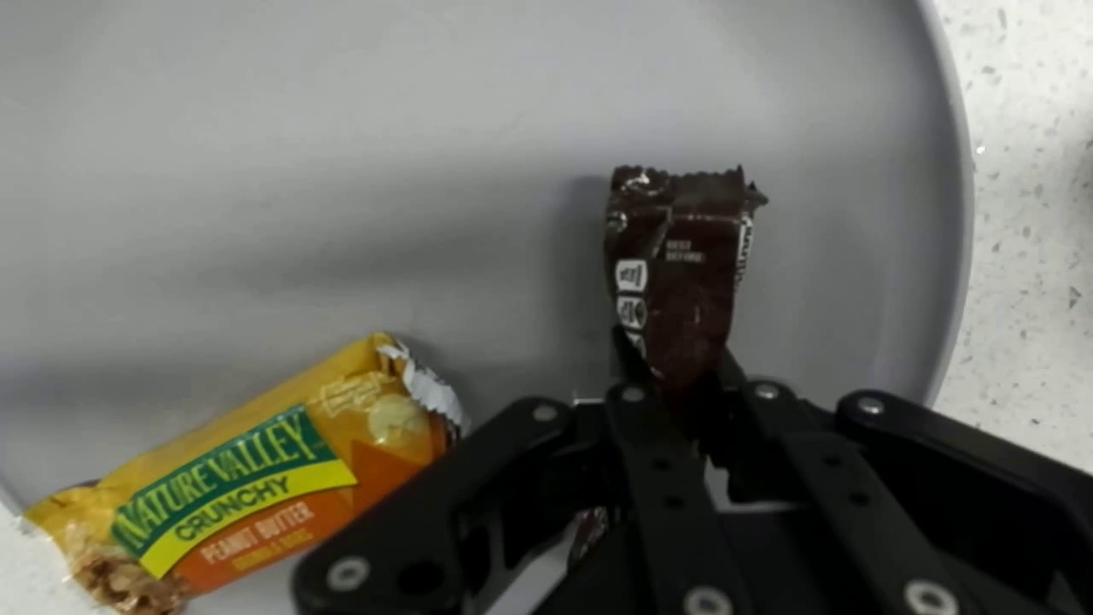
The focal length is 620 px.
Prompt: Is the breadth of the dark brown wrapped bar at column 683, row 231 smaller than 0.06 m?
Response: Yep

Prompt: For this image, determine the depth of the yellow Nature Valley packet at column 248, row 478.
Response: About 0.15 m

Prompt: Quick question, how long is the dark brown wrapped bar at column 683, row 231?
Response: About 0.05 m

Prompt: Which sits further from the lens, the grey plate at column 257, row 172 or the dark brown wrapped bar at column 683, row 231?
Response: The grey plate

